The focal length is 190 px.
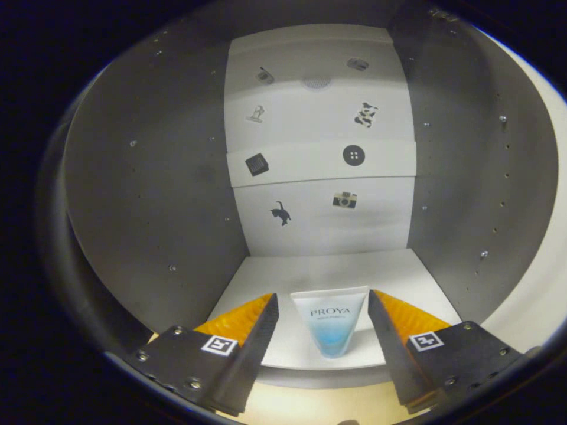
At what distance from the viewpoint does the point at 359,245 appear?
0.352 meters

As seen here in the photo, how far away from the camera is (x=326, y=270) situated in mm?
304

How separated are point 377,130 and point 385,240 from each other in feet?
0.798

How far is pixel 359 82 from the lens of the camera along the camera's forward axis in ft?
0.854

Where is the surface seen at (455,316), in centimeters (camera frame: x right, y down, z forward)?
(20.8, 15.4, 13.6)

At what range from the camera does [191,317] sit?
20.3cm

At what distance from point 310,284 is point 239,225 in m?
0.193

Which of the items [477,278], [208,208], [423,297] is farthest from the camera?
[208,208]

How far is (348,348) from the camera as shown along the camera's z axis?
155mm

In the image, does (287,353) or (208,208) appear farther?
(208,208)

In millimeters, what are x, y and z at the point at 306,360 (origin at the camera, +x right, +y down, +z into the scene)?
(12, 184, 150)

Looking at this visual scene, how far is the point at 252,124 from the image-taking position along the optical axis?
325 mm

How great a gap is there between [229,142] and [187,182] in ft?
0.465

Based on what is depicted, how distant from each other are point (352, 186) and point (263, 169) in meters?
0.165

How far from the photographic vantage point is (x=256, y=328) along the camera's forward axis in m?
0.093

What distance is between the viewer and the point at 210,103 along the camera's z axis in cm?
28.1

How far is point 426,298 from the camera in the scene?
188 millimetres

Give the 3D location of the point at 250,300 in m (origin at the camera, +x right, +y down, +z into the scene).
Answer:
(-0.056, 0.148, 0.263)

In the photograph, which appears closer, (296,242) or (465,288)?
(465,288)

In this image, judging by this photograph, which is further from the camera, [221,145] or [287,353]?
[221,145]

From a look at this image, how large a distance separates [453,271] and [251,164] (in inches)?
15.00

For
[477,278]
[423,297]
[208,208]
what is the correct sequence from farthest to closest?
[208,208]
[423,297]
[477,278]

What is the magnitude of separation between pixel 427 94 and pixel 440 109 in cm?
5.1
